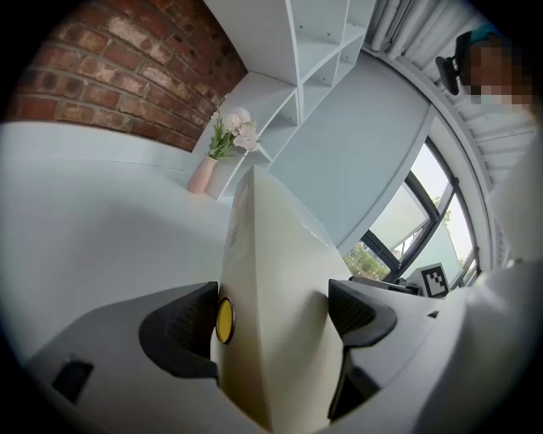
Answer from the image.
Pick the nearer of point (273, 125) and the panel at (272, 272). panel at (272, 272)
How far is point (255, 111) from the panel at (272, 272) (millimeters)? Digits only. 499
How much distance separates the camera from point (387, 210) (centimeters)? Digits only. 120.4
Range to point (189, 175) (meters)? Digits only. 0.462
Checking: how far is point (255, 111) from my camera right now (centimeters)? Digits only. 36.7
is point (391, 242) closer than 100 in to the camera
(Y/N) Y
